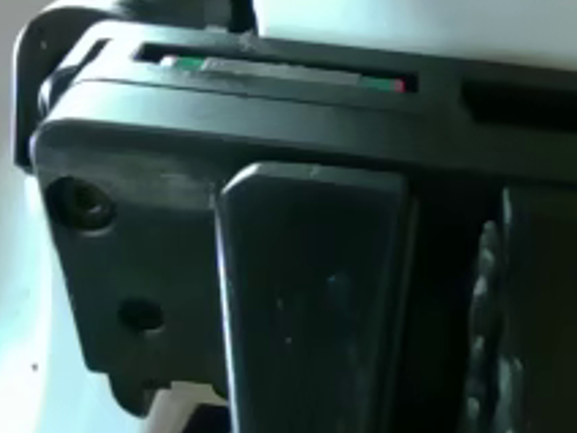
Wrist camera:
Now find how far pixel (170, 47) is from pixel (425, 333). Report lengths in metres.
0.048 m
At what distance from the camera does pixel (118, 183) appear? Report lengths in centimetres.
10.1 cm
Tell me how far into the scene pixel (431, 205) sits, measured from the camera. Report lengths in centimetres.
9.1 cm
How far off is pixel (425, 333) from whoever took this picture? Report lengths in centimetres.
9.3 cm
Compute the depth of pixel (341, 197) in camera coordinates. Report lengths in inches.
3.4 in
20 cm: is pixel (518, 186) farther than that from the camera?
no
